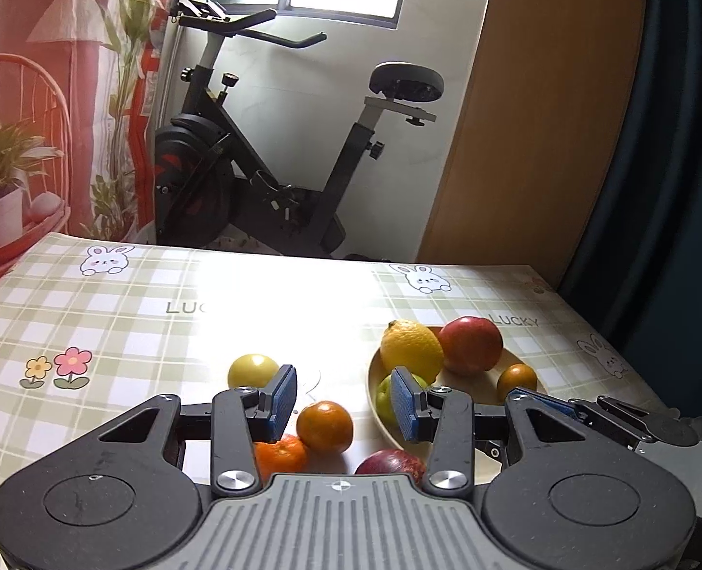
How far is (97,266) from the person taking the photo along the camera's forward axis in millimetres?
383

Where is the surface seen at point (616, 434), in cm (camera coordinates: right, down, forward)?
(15.3, 8.5, 15.2)

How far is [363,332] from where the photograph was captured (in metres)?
0.396

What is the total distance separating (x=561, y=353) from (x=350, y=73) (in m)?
1.121

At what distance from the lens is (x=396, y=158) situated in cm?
128.5

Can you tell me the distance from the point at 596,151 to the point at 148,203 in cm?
124.7

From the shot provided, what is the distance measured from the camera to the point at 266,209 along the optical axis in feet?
3.723

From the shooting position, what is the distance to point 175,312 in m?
0.353

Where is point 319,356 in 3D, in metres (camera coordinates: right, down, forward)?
(-0.030, 0.070, 0.350)

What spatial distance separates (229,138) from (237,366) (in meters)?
0.969

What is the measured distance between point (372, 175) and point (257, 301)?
103.8cm

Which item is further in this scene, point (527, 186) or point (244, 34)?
point (244, 34)

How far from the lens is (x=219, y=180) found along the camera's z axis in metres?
1.091

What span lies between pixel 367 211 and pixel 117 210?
2.999 feet

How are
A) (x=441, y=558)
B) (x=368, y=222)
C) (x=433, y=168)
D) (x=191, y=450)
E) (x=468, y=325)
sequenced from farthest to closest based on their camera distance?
(x=368, y=222)
(x=433, y=168)
(x=468, y=325)
(x=191, y=450)
(x=441, y=558)

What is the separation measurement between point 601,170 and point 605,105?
129mm

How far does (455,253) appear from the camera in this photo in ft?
2.325

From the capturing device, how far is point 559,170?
1.882ft

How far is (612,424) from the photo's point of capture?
0.157m

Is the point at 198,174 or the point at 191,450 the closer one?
the point at 191,450

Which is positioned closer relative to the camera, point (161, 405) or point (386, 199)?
point (161, 405)

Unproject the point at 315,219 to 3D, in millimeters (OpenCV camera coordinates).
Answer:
(-107, -202, 1093)

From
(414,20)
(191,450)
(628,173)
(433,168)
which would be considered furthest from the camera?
(433,168)
